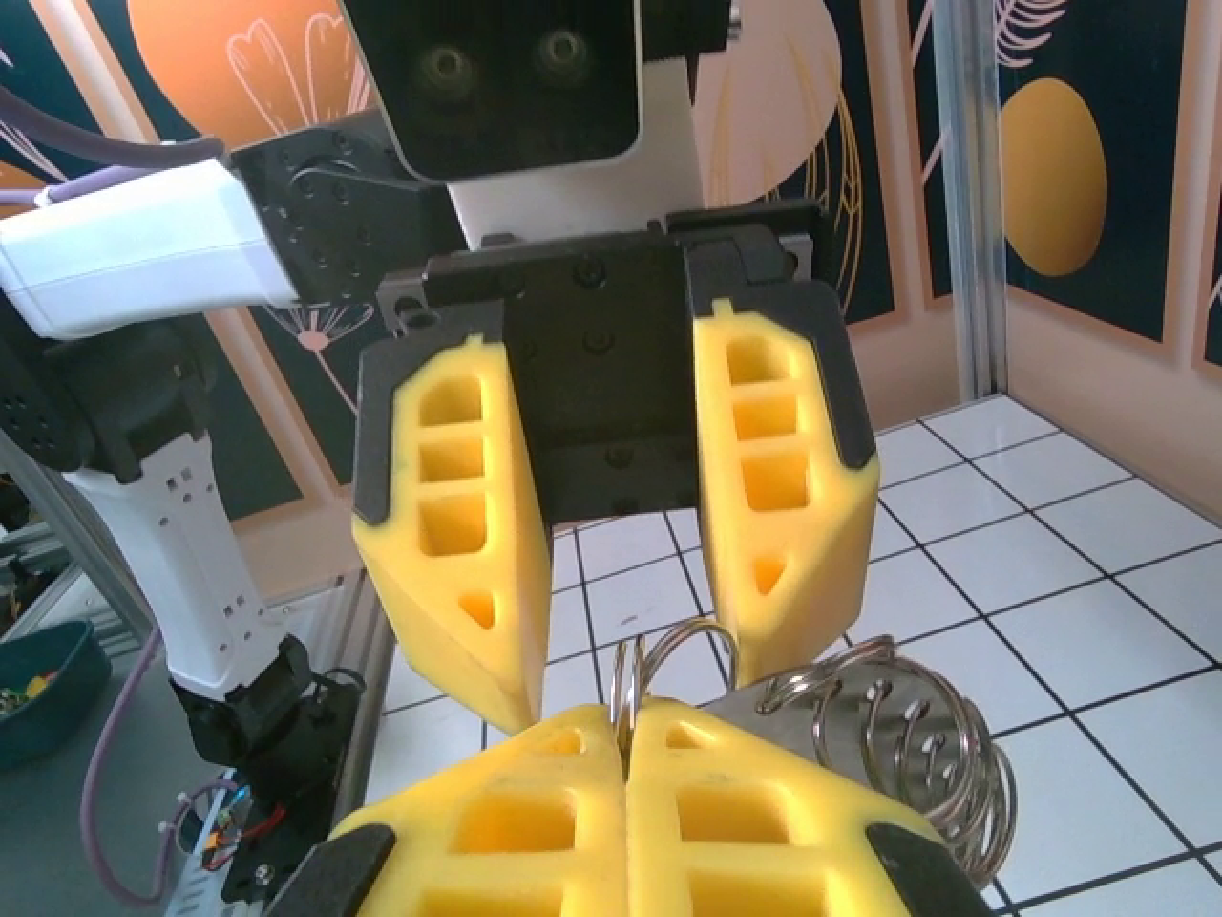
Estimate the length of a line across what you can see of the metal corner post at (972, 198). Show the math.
True size ≈ 5.1 cm
Endpoints: (947, 200), (1000, 196)
Size in pixels = √((1000 - 947)² + (200 - 196)²) = 53 px
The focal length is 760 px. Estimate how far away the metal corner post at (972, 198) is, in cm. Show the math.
Depth = focal length × true size / size in pixels = 760 × 5.1 / 53 = 73.1 cm
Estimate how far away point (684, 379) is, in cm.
16.4
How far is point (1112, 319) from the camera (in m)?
0.666
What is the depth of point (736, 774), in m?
0.072
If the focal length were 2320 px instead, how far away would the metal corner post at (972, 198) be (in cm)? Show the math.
Depth = focal length × true size / size in pixels = 2320 × 5.1 / 53 = 223.2 cm
